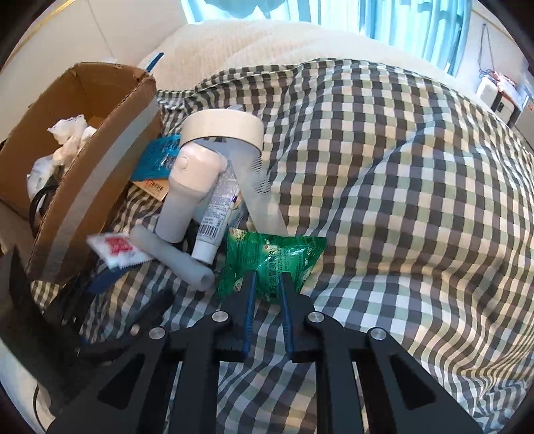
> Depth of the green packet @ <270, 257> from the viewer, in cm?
13.0 centimetres
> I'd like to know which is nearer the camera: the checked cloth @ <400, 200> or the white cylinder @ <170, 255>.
the checked cloth
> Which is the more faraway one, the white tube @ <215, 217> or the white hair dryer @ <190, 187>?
the white tube
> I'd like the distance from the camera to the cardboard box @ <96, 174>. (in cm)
16.1 centimetres
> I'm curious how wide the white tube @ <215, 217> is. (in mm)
23 millimetres
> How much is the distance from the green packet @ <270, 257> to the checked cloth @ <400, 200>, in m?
0.097 metres
